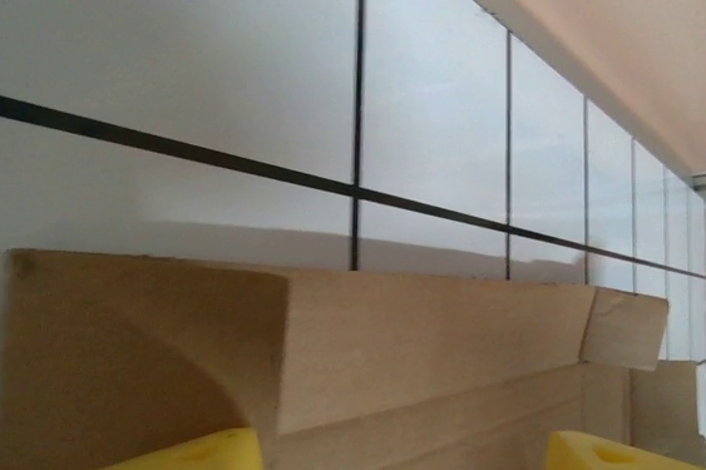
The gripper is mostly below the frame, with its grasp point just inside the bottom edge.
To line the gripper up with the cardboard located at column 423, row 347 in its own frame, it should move 8 millimeters right and 26 millimeters down.
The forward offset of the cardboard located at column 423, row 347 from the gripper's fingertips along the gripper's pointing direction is 72 millimeters.
